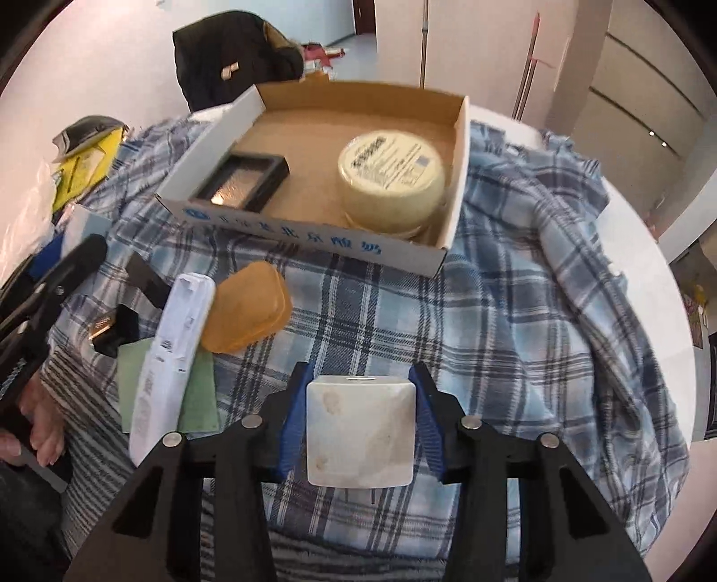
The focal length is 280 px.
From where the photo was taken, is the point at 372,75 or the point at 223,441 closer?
the point at 223,441

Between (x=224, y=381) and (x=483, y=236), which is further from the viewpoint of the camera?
(x=483, y=236)

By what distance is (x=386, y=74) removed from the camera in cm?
112.9

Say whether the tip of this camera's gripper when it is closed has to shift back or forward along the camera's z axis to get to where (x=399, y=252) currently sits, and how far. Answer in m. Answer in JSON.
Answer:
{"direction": "forward", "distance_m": 0.028}

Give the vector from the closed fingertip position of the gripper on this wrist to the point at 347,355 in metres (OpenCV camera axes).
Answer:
(-0.007, -0.003, 0.032)

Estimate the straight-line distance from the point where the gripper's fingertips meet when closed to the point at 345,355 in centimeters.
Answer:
3.4

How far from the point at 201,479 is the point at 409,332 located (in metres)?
0.131

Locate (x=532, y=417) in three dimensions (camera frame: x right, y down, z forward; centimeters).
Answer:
(10.2, 6.9, 12.6)

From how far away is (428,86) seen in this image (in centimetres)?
109.7

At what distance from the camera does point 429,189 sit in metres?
0.149

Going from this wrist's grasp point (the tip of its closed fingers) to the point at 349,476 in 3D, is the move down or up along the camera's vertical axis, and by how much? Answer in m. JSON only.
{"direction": "down", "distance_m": 0.036}

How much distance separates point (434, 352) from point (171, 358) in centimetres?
15.5

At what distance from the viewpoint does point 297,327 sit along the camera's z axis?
0.171m

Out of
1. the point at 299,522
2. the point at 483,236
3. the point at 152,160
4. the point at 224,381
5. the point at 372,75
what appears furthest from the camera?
the point at 372,75

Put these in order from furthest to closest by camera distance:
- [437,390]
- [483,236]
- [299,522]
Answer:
[483,236] → [299,522] → [437,390]

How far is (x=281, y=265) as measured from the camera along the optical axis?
0.175m

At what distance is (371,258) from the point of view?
17.8 centimetres

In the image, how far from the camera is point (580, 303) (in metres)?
0.144

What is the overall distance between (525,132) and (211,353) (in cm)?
40.5

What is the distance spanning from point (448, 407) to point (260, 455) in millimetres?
63

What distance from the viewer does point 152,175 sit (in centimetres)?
25.7

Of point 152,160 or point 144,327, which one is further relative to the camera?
point 152,160

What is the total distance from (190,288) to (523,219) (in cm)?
23.3

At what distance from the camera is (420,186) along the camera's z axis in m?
0.147

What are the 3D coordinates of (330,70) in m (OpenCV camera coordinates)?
(-0.238, -1.996, 1.787)

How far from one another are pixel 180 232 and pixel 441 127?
10.54 inches

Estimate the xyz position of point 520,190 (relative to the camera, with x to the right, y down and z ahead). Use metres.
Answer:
(0.123, -0.082, 0.170)
